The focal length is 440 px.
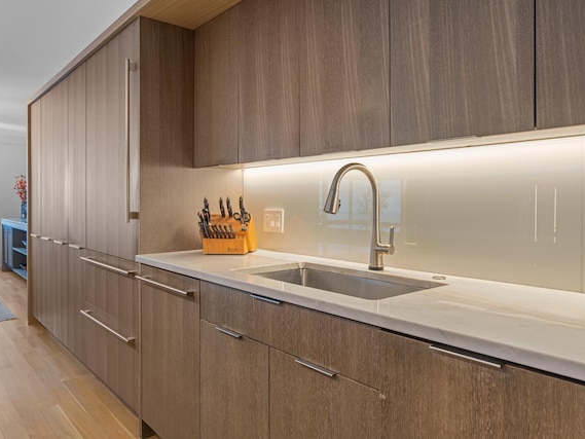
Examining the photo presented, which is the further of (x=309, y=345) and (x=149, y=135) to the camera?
(x=149, y=135)

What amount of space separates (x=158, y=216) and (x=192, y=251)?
0.26 m

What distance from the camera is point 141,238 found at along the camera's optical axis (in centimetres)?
222

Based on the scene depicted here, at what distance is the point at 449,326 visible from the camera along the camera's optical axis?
940 mm

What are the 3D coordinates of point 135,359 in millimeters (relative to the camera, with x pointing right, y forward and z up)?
(-807, 2275, -718)

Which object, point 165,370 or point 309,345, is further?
point 165,370

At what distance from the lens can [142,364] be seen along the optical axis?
2.19 m

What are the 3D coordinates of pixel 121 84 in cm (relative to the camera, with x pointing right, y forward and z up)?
(-92, 239, 73)

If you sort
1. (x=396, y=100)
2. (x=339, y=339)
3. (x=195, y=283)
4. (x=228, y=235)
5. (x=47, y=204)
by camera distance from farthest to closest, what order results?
(x=47, y=204) > (x=228, y=235) > (x=195, y=283) > (x=396, y=100) > (x=339, y=339)

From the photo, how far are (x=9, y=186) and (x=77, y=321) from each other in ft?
19.9

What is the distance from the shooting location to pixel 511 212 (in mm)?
1456

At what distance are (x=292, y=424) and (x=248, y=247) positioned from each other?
1079 millimetres

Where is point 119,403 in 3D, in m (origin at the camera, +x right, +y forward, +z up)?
(-0.99, 2.55, -1.06)

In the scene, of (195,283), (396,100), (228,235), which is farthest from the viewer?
(228,235)

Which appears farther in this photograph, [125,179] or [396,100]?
[125,179]

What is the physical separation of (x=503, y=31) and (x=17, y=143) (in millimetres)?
8646

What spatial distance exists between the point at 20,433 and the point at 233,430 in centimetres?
137

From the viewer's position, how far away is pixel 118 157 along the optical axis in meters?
2.42

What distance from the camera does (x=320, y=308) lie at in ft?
3.98

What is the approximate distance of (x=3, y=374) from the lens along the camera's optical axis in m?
2.97

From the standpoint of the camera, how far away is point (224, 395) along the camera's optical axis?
5.29 feet

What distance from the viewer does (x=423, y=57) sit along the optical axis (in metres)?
1.32

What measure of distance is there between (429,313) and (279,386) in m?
0.56
